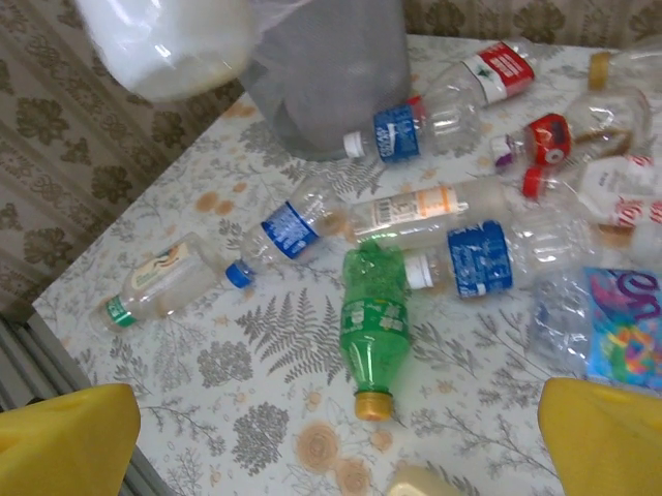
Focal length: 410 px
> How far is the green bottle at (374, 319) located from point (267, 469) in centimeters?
around 16.8 cm
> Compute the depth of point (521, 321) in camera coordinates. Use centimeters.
around 35.8 cm
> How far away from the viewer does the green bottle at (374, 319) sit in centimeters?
around 33.8 cm
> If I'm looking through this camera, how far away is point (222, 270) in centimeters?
around 51.3 cm
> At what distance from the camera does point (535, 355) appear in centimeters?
around 33.9 cm
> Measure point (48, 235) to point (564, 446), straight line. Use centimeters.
around 75.1 cm
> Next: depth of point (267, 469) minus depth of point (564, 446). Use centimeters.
around 27.2 cm
